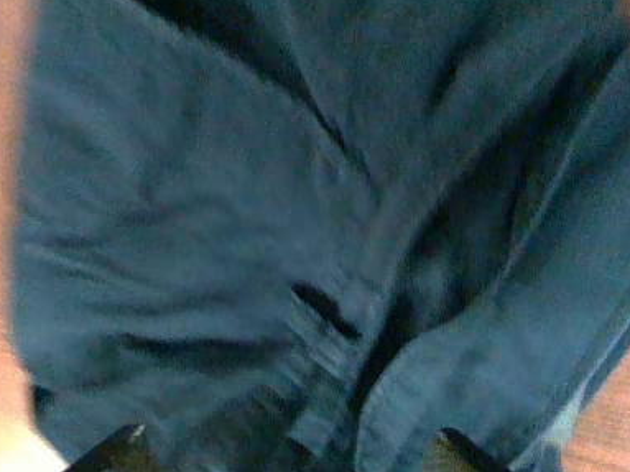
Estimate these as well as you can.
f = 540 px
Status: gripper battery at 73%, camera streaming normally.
1. Along the viewing direction, how far away is the surface at (x=497, y=314)? [m]
Depth: 0.170 metres.
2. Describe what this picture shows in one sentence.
A blurry close-up of a crumpled dark blue piece of fabric, possibly a garment, lying on a brownish surface, with dark gripper tips at the bottom edge.
3. How far off is the point near (x=259, y=244) from whoever took this picture? [m]
The camera is 0.238 metres from the point near (x=259, y=244).
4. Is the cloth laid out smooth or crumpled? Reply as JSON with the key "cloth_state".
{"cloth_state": "crumpled"}
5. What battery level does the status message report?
The gripper battery is at 73%.
6. Along the viewing direction, how far away is the surface at (x=301, y=426)? [m]
It's about 0.222 metres away.
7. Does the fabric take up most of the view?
Yes, most of it.
8. Determine whether the surface at (x=602, y=111) or the surface at (x=217, y=153) is closer to the camera.
It's the surface at (x=602, y=111).
